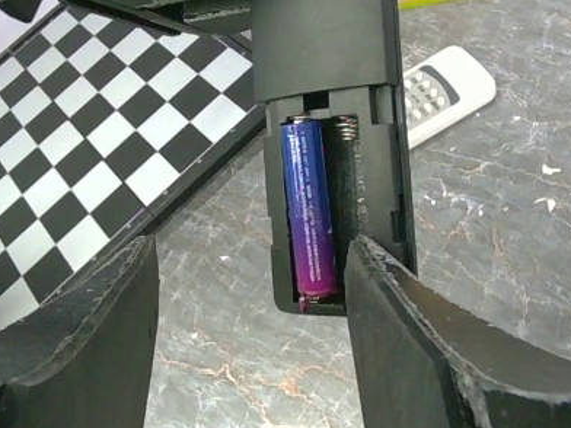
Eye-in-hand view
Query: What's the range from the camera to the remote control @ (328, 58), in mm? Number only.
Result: 149
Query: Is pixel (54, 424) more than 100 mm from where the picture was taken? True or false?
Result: false
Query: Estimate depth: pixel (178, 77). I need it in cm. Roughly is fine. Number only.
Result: 53
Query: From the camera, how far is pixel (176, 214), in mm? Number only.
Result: 489
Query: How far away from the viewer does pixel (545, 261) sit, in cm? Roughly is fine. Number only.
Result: 38
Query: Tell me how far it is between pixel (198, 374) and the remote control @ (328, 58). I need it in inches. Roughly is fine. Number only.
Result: 12
